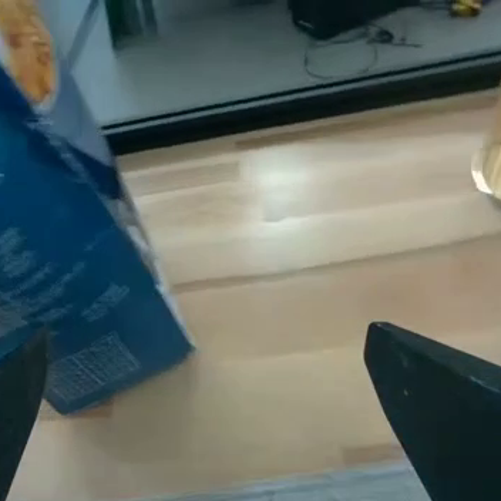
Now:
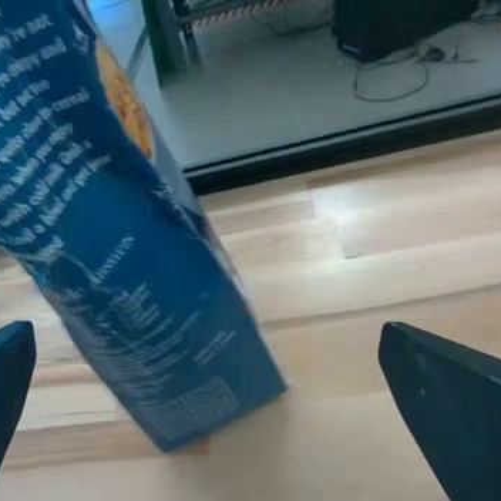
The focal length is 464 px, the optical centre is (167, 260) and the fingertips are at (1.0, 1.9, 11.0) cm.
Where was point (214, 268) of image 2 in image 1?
[103, 216]
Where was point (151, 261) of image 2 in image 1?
[24, 201]
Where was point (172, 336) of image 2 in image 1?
[53, 288]
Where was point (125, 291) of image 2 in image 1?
out of view
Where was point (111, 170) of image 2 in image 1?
out of view
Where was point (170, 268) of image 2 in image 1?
[48, 212]
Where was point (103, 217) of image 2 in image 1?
out of view
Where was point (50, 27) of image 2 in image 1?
out of view
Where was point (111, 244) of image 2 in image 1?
out of view
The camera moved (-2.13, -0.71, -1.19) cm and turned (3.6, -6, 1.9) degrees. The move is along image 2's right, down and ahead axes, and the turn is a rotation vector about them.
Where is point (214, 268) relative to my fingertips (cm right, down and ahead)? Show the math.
In image 1: (103, 216)
Lens distortion: small
Without the rotation = (103, 216) rotated by (-3.6, 6, -1.9) degrees = (151, 247)
Shift in x = 151 - 214 = -63 px
Pixels from centre = 151 - 167 = -16 px
Depth = (focal length * move right - pixels from centre * move ahead) / shift = (464 * (-2.13) - (-16) * (-1.19)) / (-63) = (-988.32 - 19.04) / (-63) = -1007.36 / (-63) = 16.0 cm
Right of the camera = (x - centre x) * depth / focal length = (214 - 167) * 16.0 / 464 = 1.6 cm
Down from the camera = (y - centre y) * depth / focal length = (268 - 260) * 16.0 / 464 = 0.3 cm
From the fingertips = (right, down, depth) - fingertips = (1.6, 0.3, 16.0) - (1.0, 1.9, 11.0) = (0.6, -1.6, 5.0) cm
Would the fingertips close on that exact spot? no
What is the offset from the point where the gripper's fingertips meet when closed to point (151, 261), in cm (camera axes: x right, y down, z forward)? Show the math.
In image 1: (24, 201)
Lens distortion: small
Without the rotation = (24, 201) rotated by (-3.6, 6, -1.9) degrees = (75, 235)
Shift in x = 75 - 151 = -76 px
Pixels from centre = 75 - 167 = -92 px
Depth = (focal length * move right - pixels from centre * move ahead) / shift = (464 * (-2.13) - (-92) * (-1.19)) / (-76) = (-988.32 - 109.48) / (-76) = -1097.8 / (-76) = 14.4 cm
Right of the camera = (x - centre x) * depth / focal length = (151 - 167) * 14.4 / 464 = -0.5 cm
Down from the camera = (y - centre y) * depth / focal length = (261 - 260) * 14.4 / 464 = 0.0 cm
From the fingertips = (right, down, depth) - fingertips = (-0.5, 0.0, 14.4) - (1.0, 1.9, 11.0) = (-1.5, -1.9, 3.4) cm
Would the fingertips close on that exact spot? no
